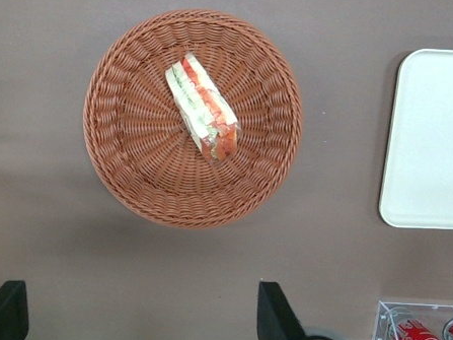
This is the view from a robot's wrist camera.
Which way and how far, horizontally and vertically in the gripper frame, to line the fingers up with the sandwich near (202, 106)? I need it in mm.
right 46mm, up 66mm
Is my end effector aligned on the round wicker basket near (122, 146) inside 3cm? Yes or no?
no
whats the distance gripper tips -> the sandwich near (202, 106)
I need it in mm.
331mm
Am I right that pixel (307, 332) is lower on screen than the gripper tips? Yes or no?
yes
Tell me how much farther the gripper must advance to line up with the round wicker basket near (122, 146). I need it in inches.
16.5in
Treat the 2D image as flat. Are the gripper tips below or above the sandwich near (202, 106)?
below
